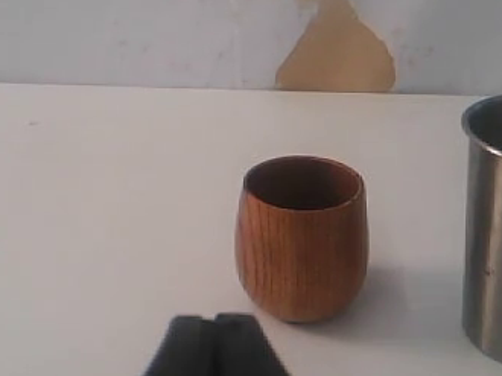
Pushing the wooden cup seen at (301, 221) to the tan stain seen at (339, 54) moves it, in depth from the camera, farther
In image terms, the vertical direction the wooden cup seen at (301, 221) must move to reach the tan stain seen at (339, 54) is up.
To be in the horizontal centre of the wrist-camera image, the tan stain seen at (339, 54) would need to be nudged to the left.
